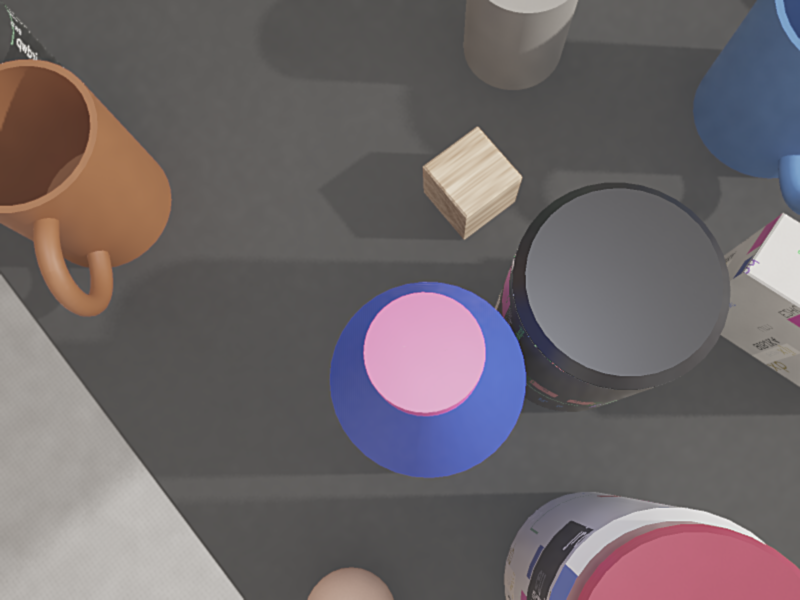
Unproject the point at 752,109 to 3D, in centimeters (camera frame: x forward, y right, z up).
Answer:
(31.4, 16.0, 8.7)

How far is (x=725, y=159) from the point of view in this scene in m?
0.35

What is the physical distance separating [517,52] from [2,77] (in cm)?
23.5

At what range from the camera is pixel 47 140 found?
1.149 ft

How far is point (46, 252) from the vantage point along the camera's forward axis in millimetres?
288

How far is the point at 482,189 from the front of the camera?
32.6 centimetres

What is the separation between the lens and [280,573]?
32.3 centimetres

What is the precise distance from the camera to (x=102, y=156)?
0.29 m

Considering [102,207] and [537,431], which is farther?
[537,431]

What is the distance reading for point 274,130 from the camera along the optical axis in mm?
376

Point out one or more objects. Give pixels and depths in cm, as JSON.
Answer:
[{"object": "bottle", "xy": [427, 379], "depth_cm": 17.0}, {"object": "cube", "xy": [470, 182], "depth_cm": 32.7}]

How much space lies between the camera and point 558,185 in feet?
1.18

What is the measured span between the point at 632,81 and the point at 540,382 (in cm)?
19.1

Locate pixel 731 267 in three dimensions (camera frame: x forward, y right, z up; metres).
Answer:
(0.301, 0.144, 0.014)

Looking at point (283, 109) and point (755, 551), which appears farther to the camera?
point (283, 109)

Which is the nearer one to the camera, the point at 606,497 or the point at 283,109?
the point at 606,497

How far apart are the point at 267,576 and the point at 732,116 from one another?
30.9cm

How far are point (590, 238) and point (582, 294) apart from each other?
0.066ft
